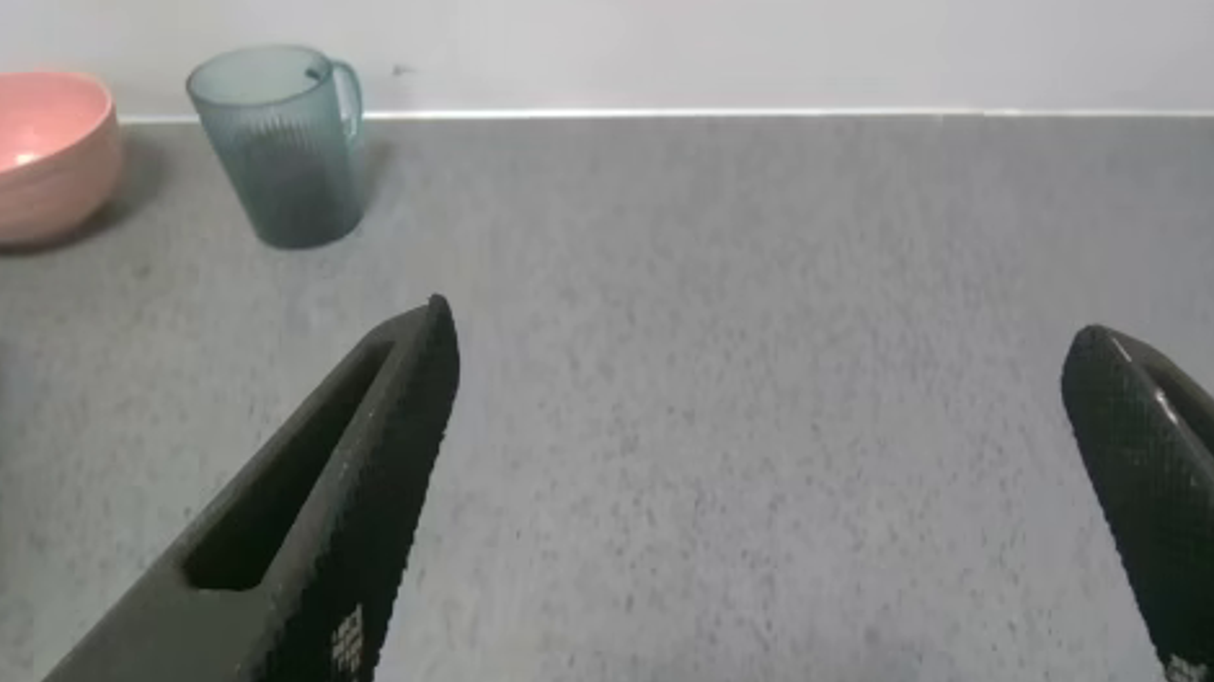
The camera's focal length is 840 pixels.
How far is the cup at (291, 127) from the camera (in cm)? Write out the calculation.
Actual size ≈ 13.9 cm
Endpoints: (252, 47), (345, 234)
Size in pixels = √((345 - 252)² + (234 - 47)²) = 209 px
Depth = focal length × actual size / size in pixels = 840 × 13.9 / 209 = 55.9 cm
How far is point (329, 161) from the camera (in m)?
0.54
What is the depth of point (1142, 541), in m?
0.10
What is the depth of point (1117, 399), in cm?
11.0
